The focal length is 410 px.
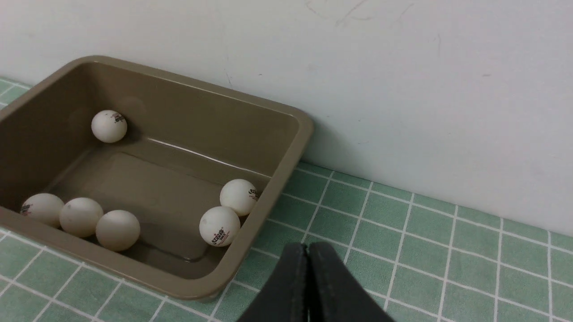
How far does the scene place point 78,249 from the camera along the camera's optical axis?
31.0cm

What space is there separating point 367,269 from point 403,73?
0.631ft

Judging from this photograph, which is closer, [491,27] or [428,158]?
[491,27]

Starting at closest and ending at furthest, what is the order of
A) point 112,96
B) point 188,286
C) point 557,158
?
point 188,286 < point 557,158 < point 112,96

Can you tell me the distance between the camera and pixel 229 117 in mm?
455

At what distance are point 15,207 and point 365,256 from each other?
0.373 meters

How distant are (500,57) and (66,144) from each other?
1.523ft

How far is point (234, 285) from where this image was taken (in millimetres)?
389

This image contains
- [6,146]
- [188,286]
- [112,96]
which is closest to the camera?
[188,286]

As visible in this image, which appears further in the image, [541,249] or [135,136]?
[135,136]

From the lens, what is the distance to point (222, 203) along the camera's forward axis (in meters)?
0.428

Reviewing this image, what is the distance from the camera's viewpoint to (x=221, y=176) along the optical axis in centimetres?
48.3

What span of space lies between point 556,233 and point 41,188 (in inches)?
22.37

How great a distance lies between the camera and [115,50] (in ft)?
1.596

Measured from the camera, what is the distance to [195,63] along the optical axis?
457 mm

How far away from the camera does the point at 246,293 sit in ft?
1.259

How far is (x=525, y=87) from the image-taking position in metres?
0.343

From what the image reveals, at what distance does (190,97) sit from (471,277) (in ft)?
1.151

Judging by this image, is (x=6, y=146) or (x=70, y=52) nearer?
(x=6, y=146)

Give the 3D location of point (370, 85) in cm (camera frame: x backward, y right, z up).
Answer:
(-39.5, 7.3, 8.1)

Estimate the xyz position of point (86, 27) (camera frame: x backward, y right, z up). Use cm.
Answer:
(-47.7, -24.4, 16.5)

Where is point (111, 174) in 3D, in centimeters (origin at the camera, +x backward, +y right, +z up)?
(-48.0, -21.6, -0.7)

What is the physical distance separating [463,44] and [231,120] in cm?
24.6
